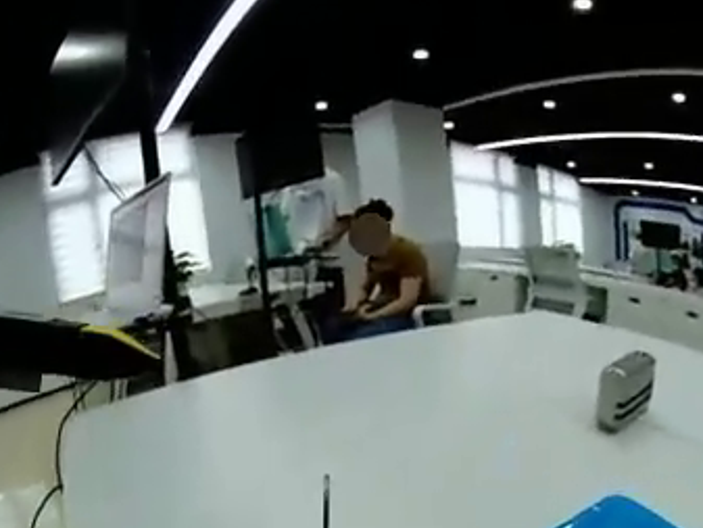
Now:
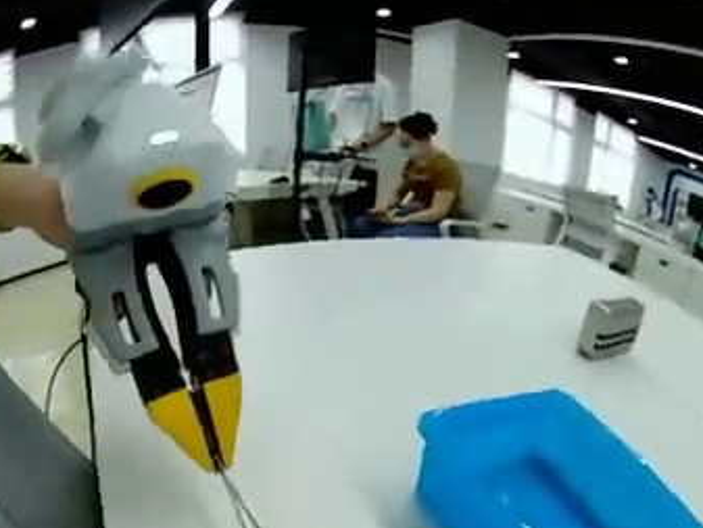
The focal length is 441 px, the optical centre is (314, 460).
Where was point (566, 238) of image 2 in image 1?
[535, 300]
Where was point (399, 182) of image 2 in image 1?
[365, 276]
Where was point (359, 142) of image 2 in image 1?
[320, 241]
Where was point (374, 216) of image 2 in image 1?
[346, 315]
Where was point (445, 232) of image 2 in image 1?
[419, 321]
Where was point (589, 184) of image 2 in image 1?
[544, 239]
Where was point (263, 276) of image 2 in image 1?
[243, 400]
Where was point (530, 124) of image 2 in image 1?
[477, 191]
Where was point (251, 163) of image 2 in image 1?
[218, 278]
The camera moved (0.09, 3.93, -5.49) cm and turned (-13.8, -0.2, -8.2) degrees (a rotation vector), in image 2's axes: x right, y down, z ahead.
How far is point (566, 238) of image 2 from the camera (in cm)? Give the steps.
Match in image 1: (535, 300)
Lens distortion: too large to triangulate
Depth ≈ 236.4 cm
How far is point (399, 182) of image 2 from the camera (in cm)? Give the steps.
Match in image 1: (365, 276)
Lens distortion: too large to triangulate
Depth ≈ 200.5 cm
